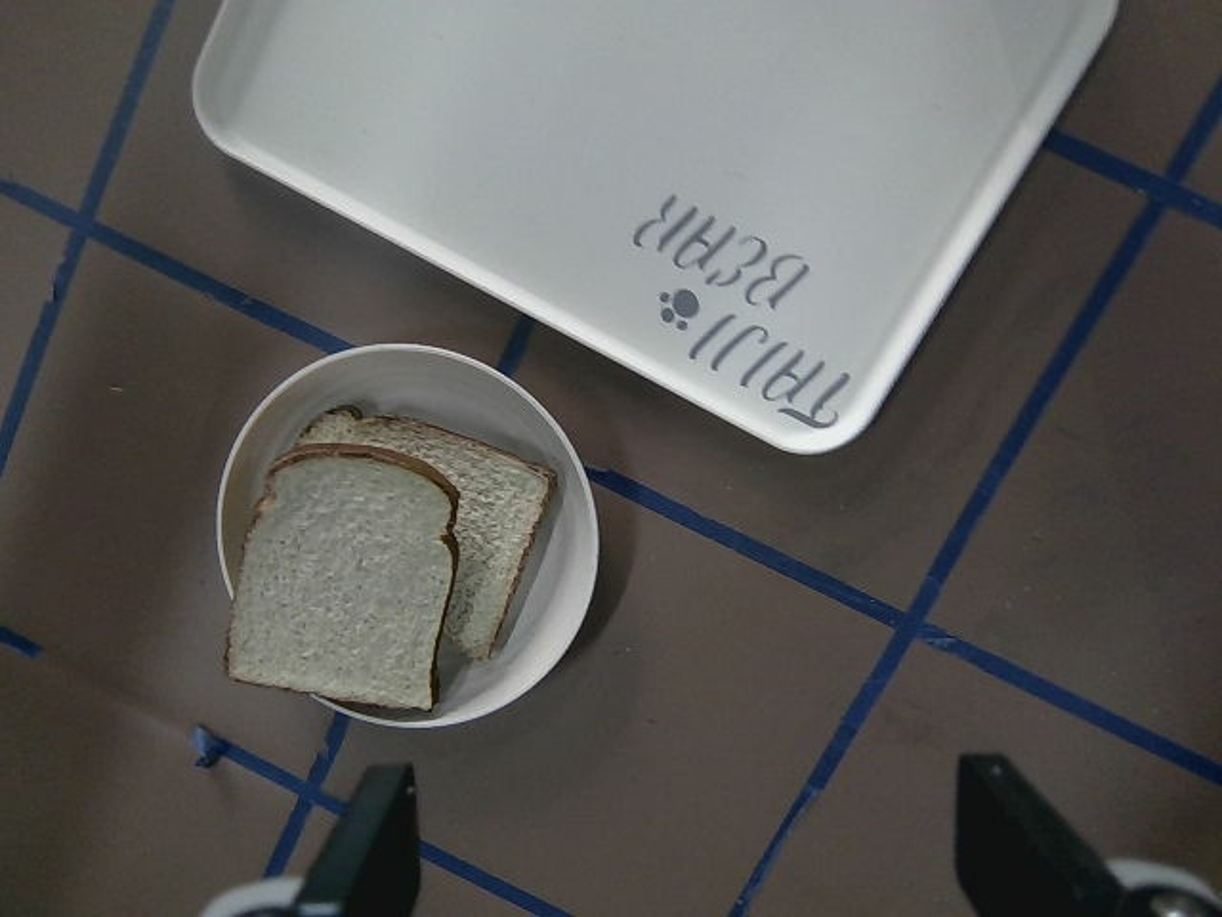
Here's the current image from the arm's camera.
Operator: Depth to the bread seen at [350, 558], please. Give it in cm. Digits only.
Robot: 43.3
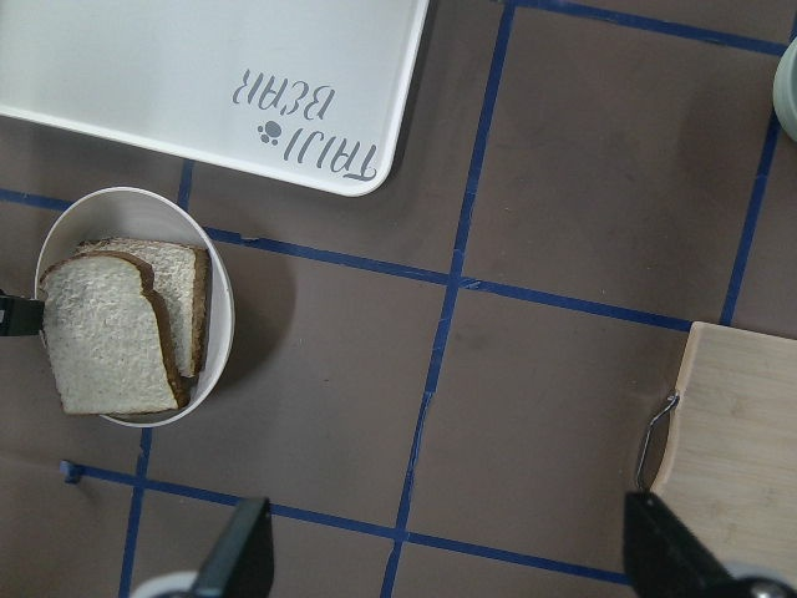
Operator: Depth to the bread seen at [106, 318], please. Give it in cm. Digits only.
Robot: 46.9
